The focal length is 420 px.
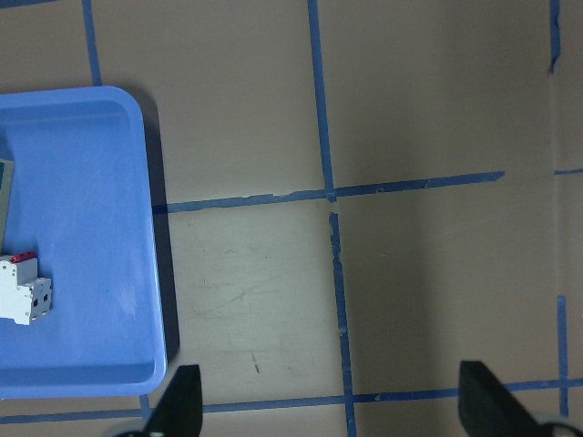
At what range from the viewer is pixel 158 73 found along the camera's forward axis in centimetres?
45.1

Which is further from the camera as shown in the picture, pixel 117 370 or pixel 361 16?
pixel 117 370

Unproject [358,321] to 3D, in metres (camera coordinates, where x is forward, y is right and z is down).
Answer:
(0.473, 0.072, 0.114)

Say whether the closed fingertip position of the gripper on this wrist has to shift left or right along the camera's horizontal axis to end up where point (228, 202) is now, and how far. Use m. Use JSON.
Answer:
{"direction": "left", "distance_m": 0.085}

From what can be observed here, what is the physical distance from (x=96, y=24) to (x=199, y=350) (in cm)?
37.4

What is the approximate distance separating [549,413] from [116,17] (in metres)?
0.646

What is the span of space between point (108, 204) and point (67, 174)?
0.183 ft

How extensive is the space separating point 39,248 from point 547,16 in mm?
598

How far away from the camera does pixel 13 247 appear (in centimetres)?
47.9

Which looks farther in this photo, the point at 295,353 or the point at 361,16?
the point at 295,353

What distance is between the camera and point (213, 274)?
1.556 feet

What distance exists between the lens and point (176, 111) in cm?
45.5

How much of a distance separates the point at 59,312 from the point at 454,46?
523 millimetres

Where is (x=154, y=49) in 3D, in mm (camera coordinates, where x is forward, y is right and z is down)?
(448, -148, -181)

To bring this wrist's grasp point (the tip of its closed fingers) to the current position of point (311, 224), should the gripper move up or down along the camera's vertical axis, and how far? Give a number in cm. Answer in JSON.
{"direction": "up", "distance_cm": 5.3}

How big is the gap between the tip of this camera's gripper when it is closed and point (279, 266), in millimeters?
311

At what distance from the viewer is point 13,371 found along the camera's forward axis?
49.5 cm

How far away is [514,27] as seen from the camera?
1.410 feet

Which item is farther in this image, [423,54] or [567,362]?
[567,362]

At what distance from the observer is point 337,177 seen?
17.93 inches

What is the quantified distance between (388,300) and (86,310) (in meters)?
0.344

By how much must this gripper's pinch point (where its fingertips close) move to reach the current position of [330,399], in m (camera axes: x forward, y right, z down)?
(0.325, 0.029, 0.149)

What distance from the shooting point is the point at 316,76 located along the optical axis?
17.47 inches

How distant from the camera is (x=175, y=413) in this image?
0.117 meters

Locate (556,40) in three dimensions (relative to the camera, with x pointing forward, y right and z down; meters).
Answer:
(0.429, 0.268, -0.184)
